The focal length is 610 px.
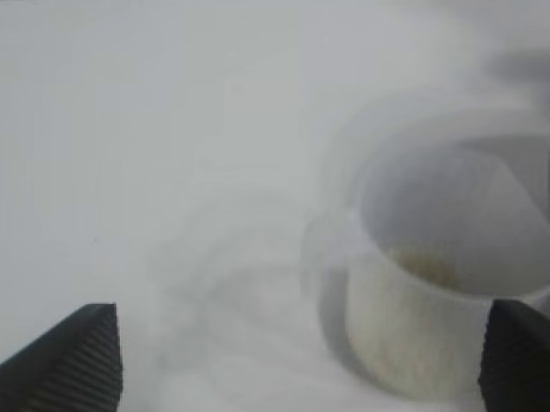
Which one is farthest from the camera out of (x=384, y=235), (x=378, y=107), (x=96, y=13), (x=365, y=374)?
(x=96, y=13)

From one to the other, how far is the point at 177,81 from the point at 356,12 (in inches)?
6.27

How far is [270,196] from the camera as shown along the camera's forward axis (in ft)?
1.01

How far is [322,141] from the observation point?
341 mm

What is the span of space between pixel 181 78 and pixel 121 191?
104 mm

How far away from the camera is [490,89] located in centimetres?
38.6

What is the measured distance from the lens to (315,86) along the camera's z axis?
0.38 meters

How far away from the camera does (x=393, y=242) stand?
0.939 ft

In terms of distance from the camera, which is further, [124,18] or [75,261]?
[124,18]

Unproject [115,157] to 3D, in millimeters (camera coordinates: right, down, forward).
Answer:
(-83, -25, 326)

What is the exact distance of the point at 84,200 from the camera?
30.3 cm

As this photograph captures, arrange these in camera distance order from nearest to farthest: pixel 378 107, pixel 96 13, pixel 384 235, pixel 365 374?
pixel 365 374 → pixel 384 235 → pixel 378 107 → pixel 96 13

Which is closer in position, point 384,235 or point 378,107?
point 384,235

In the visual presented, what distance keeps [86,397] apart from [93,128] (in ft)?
0.84

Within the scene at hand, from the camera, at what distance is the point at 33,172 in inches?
12.43

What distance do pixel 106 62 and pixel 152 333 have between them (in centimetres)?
20.8

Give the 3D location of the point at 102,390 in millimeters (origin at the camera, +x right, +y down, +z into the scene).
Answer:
(-31, 34, 115)

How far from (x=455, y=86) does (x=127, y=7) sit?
237 millimetres

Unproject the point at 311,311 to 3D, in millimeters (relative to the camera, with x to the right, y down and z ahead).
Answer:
(16, 45, 258)

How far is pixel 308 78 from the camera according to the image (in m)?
0.39

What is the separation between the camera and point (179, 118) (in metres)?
0.35

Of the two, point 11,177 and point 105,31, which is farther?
point 105,31

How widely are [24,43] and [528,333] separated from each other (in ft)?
1.27
